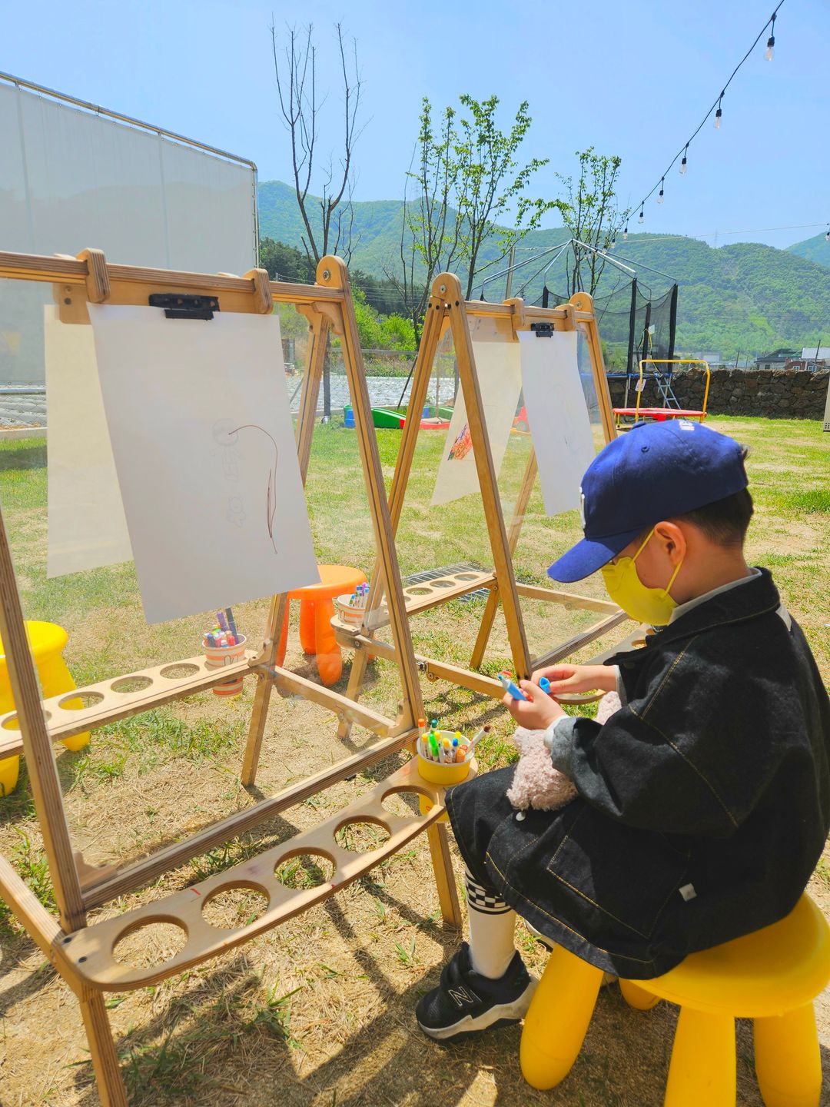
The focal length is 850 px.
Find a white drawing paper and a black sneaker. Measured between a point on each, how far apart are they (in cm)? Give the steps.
White drawing paper: pixel (203, 457), depth ≈ 115.0 cm
Black sneaker: pixel (474, 998), depth ≈ 117.0 cm
Difference in the image plane ≈ 83.3 cm
Depth difference = 117.0 - 115.0 = 2.0 cm
Straight-line distance = sqrt(difference in the image plane^2 + depth difference^2) = sqrt(83.3^2 + 2.0^2) = 83.3 cm
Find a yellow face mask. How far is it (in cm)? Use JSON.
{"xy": [638, 590], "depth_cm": 101.0}
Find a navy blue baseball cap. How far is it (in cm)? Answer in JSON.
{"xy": [648, 488], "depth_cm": 95.1}
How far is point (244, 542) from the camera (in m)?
1.204
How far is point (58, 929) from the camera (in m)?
0.986
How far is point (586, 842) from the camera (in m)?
0.971
